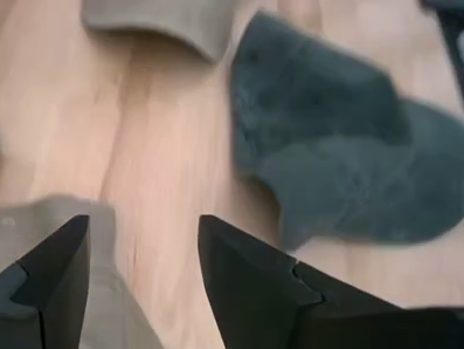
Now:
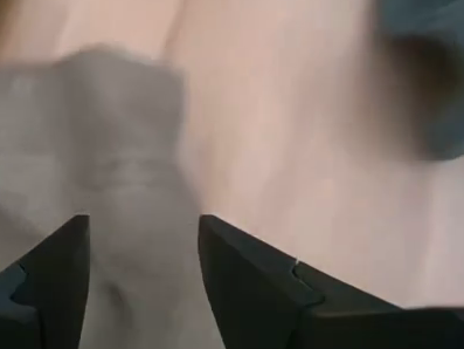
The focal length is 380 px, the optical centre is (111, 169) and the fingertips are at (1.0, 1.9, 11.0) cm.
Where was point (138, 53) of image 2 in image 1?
[82, 197]
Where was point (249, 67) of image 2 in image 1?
[157, 199]
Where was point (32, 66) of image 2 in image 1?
[14, 209]
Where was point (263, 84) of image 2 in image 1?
[168, 210]
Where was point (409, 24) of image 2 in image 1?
[251, 169]
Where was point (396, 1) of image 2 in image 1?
[243, 154]
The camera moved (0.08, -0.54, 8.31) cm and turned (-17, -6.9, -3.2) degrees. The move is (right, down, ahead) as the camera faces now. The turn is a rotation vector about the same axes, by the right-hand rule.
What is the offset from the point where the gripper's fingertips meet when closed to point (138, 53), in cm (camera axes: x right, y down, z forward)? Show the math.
Same point in image 1: (82, 197)
Lens distortion: small
With the camera's turn undone = (82, 197) rotated by (17, 6.9, 3.2) degrees = (130, 82)
Shift in y = 82 - 53 = 29 px
Pixels from centre = 82 - 169 = -87 px
Depth = (focal length × move down - pixels from centre × move ahead) / shift = (380 × (-0.54) - (-87) × 8.31) / 29 = (-205.2 - (-722.97)) / 29 = 517.77 / 29 = 17.9 cm
Right of the camera = (x - centre x) × depth / focal length = (138 - 111) × 17.9 / 380 = 1.3 cm
Down from the camera = (y - centre y) × depth / focal length = (53 - 169) × 17.9 / 380 = -5.5 cm
From the fingertips = (right, down, depth) - fingertips = (1.3, -5.5, 17.9) - (1.0, 1.9, 11.0) = (0.3, -7.4, 6.9) cm
Between the fingers? no
